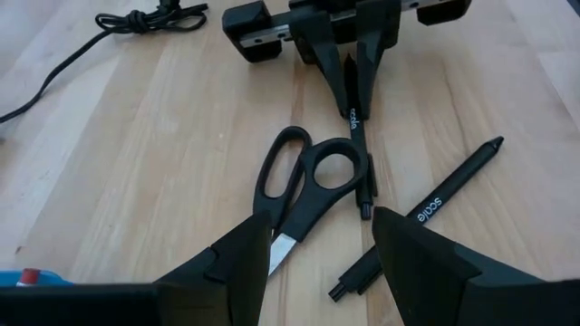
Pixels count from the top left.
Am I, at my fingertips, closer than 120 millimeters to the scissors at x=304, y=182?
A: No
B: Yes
B

